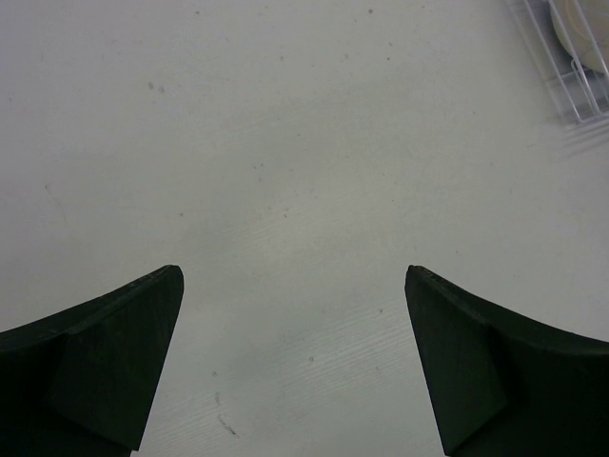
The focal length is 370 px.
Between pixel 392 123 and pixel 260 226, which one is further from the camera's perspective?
pixel 392 123

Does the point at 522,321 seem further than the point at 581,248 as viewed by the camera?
No

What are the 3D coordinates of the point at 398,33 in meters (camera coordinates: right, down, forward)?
(0.110, -0.240, 0.443)

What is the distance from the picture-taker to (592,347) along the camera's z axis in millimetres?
66

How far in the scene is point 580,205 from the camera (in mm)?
453

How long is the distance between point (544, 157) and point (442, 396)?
44.9cm

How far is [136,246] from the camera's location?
1.142 ft

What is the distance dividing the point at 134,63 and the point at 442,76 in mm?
346

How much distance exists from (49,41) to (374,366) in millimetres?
456

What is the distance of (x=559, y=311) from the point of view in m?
0.42

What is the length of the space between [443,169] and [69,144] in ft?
1.28

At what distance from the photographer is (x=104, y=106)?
0.36 metres

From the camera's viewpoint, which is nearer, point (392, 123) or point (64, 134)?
point (64, 134)

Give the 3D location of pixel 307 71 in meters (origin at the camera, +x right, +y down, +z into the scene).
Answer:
(0.001, -0.180, 0.412)

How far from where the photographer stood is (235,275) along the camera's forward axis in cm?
36.2

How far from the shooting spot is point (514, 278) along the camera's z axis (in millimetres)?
419

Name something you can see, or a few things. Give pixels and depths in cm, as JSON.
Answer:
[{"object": "rack", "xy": [561, 81], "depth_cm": 47.3}]

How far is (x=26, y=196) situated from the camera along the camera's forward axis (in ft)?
1.10
